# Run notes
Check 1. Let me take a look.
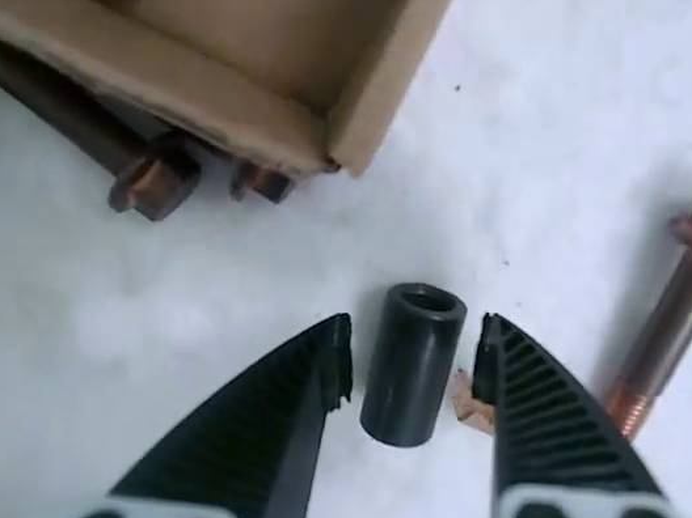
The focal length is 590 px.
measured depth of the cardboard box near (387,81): 95 mm.
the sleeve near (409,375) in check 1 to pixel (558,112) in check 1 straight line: 72 mm.
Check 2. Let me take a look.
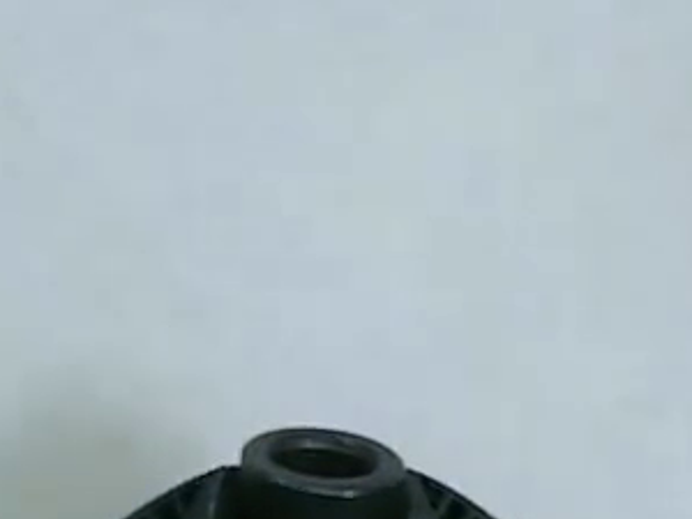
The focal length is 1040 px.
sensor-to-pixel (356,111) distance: 239 mm.
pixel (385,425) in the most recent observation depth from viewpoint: 233 mm.
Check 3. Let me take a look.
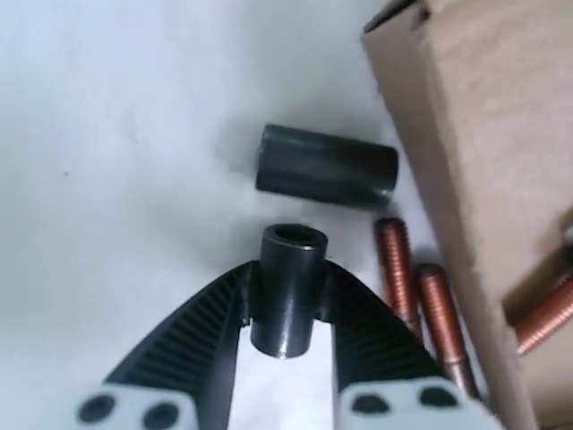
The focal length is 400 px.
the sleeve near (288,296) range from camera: 118 mm.
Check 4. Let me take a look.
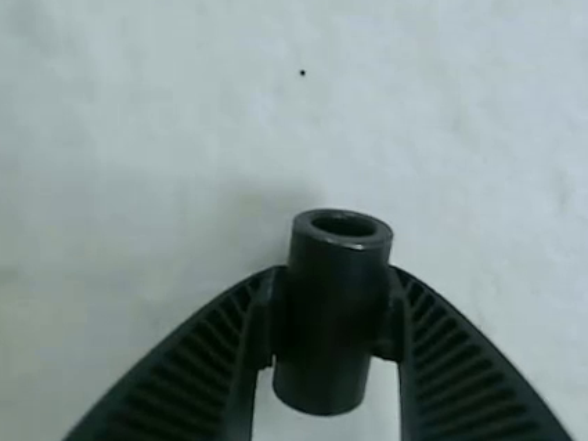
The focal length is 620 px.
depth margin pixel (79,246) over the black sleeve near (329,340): 37 mm.
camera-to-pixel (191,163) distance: 162 mm.
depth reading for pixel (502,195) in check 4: 164 mm.
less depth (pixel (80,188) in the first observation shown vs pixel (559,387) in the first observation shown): Pixel (559,387) in the first observation shown.
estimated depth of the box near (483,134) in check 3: 129 mm.
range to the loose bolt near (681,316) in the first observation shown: 135 mm.
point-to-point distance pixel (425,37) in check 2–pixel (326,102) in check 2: 28 mm.
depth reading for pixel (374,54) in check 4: 161 mm.
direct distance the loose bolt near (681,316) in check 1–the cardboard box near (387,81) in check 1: 93 mm.
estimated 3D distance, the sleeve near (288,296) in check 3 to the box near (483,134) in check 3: 80 mm.
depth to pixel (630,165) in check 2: 254 mm.
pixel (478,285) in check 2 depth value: 242 mm.
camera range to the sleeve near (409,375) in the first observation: 137 mm.
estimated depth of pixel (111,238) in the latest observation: 163 mm.
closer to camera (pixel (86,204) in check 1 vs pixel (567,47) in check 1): Pixel (567,47) in check 1.
